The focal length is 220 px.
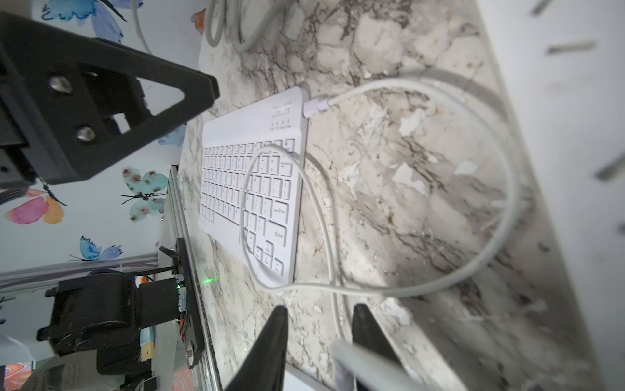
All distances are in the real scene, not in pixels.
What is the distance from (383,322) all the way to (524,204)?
0.08 m

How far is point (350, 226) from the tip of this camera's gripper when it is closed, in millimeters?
52

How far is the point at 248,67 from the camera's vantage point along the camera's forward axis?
23.7cm

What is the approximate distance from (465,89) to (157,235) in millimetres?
746

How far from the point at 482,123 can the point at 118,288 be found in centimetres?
43.4

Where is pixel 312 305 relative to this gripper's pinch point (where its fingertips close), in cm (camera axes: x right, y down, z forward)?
(-0.2, 2.1, 5.7)

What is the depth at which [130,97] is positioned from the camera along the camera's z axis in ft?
0.47

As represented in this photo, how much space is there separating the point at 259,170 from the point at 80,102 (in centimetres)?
11.9

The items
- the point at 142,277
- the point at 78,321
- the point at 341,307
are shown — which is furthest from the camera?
the point at 142,277

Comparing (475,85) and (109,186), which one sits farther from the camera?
(109,186)

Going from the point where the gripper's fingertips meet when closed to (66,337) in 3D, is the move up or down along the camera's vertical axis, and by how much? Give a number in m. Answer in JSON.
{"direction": "down", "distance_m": 0.104}

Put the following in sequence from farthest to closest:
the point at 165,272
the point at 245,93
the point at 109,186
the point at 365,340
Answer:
the point at 109,186, the point at 165,272, the point at 245,93, the point at 365,340

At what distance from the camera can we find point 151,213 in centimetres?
57.7

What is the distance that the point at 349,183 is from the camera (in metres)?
0.13

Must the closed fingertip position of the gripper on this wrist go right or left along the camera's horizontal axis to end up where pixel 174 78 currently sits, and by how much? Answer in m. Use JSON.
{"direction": "left", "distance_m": 0.067}

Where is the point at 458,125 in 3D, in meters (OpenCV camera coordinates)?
(0.059, -0.026, 0.089)

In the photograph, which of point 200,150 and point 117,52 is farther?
point 200,150

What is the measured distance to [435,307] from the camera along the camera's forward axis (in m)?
0.09

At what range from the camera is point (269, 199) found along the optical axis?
0.19 metres

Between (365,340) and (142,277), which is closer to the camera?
(365,340)

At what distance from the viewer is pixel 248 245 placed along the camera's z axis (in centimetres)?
21.4

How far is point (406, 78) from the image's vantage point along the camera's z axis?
107 mm

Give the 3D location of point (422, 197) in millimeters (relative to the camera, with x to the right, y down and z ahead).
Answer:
(49, 1, 99)

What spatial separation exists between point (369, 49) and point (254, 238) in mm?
166

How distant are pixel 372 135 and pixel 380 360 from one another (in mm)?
95

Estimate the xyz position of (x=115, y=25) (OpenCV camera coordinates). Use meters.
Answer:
(-0.337, -0.266, 0.370)

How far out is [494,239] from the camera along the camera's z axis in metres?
0.08
